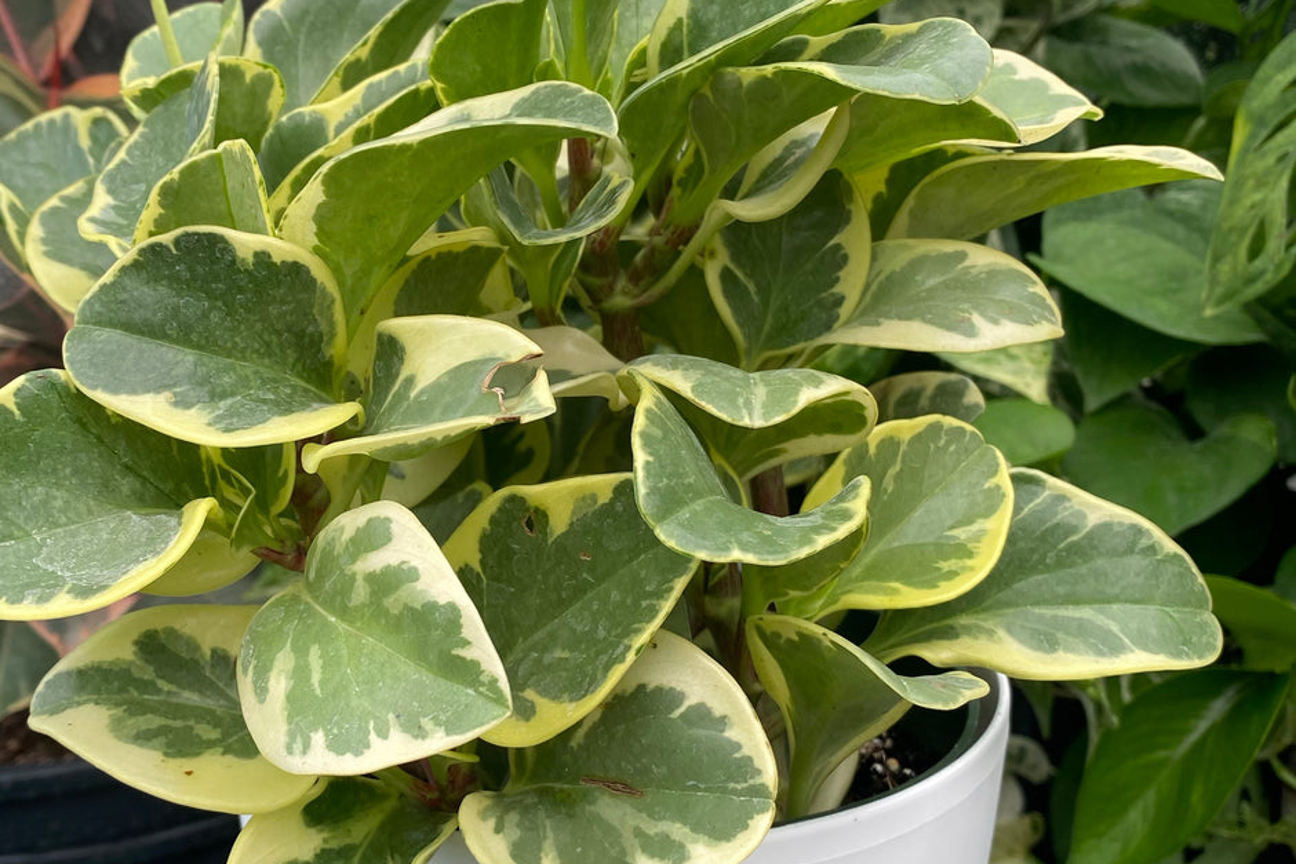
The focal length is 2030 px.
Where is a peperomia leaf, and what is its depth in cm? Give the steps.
Position in the image: (1067, 595)
Edges: (883, 620), (1201, 583)
Span in the image = √((1201 − 883)² + (620 − 583)²) = 320 px
Actual span ≈ 7.1 cm
Distance = focal length × actual span ÷ span in the image = 2030 × 7.1 ÷ 320 = 45.0 cm
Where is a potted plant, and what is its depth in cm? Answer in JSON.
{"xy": [568, 569], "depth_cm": 41.7}
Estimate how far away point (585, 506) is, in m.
0.419
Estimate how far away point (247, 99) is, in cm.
43.8
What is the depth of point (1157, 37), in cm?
78.7
